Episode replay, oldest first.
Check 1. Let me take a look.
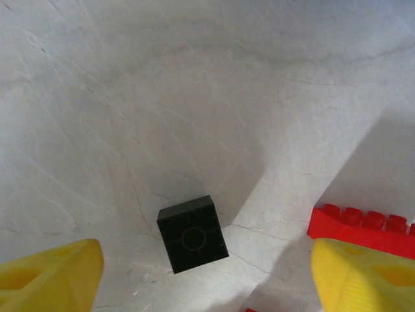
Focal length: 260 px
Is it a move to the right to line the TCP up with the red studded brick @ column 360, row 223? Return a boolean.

true

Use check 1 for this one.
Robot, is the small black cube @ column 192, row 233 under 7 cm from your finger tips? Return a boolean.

true

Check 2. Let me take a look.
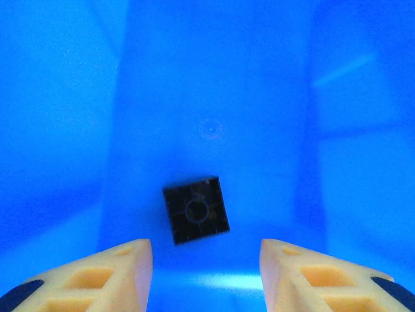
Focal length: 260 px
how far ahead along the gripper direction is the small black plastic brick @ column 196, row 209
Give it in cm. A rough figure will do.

5 cm

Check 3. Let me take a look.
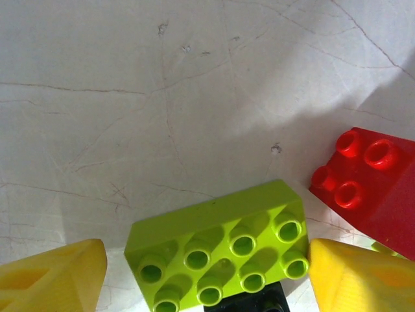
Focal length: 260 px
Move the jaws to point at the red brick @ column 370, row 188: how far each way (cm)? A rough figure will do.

right 5 cm, up 3 cm

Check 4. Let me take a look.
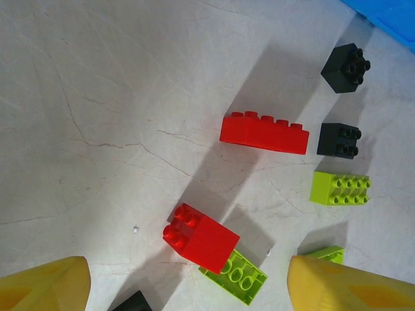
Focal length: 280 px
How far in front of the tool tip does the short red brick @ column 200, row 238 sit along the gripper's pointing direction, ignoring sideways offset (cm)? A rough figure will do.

8 cm

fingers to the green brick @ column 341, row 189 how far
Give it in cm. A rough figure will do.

23 cm

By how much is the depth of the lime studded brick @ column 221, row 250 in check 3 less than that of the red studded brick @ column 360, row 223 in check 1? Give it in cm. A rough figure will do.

5 cm

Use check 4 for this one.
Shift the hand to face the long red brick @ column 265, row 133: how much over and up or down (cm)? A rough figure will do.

right 6 cm, up 1 cm

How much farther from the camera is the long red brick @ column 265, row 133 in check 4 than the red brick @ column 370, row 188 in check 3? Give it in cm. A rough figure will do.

12 cm

